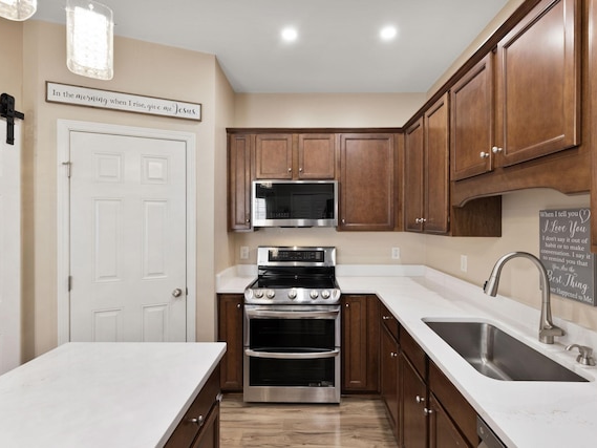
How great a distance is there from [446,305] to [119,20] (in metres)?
2.82

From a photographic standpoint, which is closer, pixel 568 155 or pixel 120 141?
pixel 568 155

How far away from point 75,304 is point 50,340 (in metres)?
0.26

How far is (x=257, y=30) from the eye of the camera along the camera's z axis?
225 centimetres

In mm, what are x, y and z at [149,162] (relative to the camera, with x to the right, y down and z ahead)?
(-1077, -449, 2416)

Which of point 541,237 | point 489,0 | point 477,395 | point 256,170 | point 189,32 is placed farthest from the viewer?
point 256,170

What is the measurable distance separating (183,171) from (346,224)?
1.46 meters

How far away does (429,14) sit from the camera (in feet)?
6.63

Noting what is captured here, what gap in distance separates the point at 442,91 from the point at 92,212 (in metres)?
2.43

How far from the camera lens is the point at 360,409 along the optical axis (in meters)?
2.53

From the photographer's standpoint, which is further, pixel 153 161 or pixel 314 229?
pixel 314 229

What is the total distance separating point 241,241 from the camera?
3.30m

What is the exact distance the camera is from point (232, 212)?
2989mm

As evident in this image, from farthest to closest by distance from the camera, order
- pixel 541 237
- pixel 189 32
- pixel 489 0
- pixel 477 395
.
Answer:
pixel 189 32 → pixel 489 0 → pixel 541 237 → pixel 477 395

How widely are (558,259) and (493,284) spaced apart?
0.39 metres

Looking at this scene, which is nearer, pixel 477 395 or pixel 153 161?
pixel 477 395

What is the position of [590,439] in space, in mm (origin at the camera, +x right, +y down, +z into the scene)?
(713, 526, 777)

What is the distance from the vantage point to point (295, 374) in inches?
102

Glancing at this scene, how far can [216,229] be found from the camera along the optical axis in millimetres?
2631

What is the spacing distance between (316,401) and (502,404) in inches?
74.6

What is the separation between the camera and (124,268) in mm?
2372

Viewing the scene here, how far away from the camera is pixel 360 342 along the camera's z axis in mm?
2662

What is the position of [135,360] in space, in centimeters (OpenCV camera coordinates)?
(-62, 52, 127)
